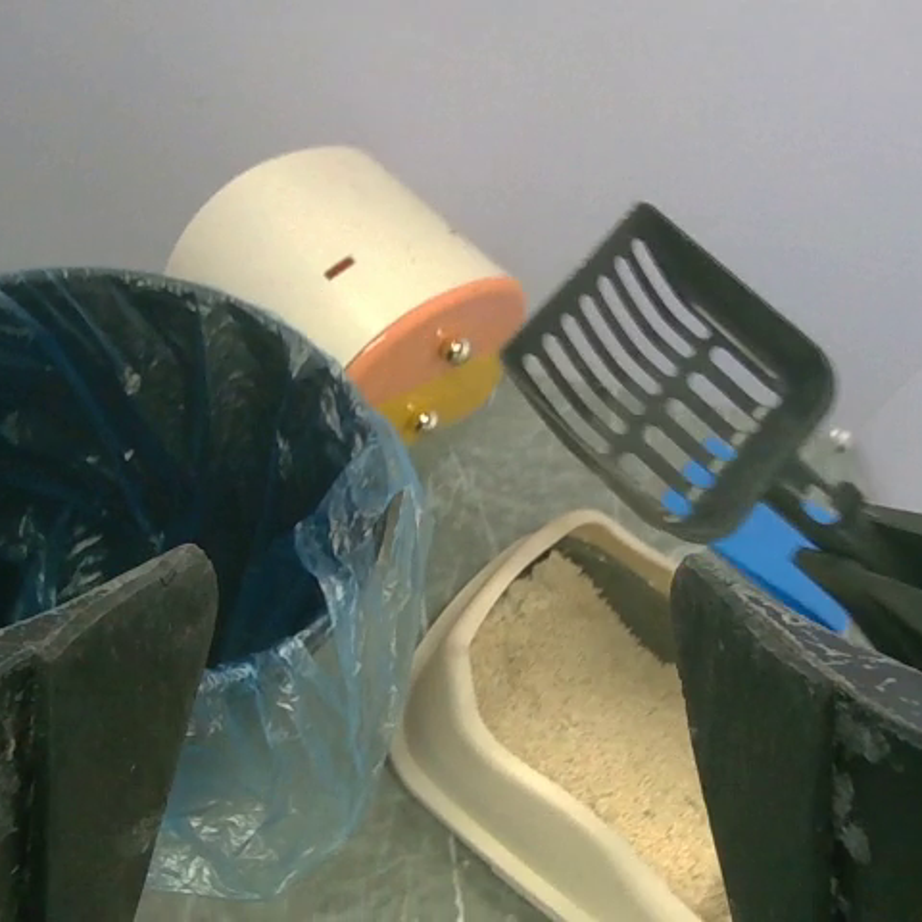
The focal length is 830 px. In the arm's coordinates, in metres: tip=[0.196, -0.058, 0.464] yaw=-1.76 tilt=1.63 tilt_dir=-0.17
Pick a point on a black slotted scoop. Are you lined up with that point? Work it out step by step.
Black slotted scoop: pixel (671, 375)
Spot straight below the gripper: (226, 901)
Gap right in the picture ≈ 0.120 m
Gap up in the picture ≈ 0.175 m
Picture right, in the arm's axes = (cos(yaw), sin(yaw)) = (cos(-1.76), sin(-1.76)) = (-0.188, -0.982)
Picture up, in the arm's axes = (-sin(yaw), cos(yaw)) = (0.982, -0.188)
Move = gap right × picture right + gap up × picture up = 0.120 × (-0.188, -0.982) + 0.175 × (0.982, -0.188) = (0.149, -0.151) m
Target = tip + move = (0.196, -0.058) + (0.149, -0.151) = (0.345, -0.209) m
Distance to move = √(0.149² + (-0.151)²) = 0.212 m
Lined up (within 0.02 m)? 0.212 ≥ 0.02, so no
